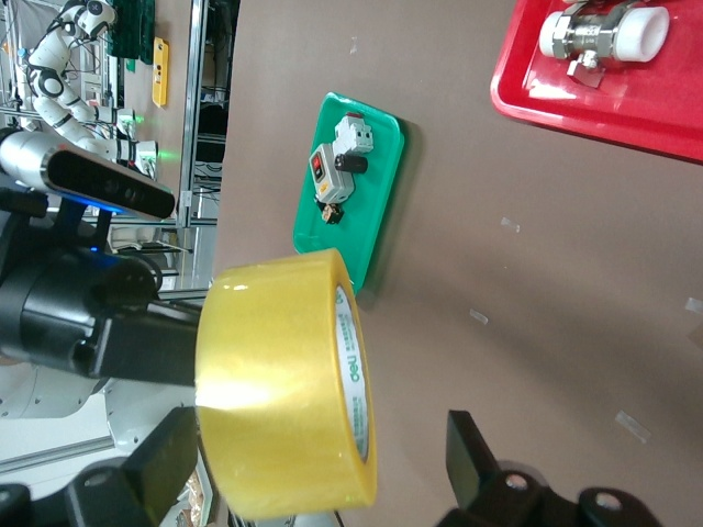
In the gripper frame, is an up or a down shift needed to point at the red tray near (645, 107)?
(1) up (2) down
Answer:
1
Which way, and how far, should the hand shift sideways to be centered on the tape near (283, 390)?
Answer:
0.010 m left.
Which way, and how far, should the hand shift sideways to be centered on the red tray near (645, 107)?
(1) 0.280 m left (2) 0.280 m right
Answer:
2
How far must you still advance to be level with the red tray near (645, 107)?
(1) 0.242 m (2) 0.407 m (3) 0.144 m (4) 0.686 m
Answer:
1
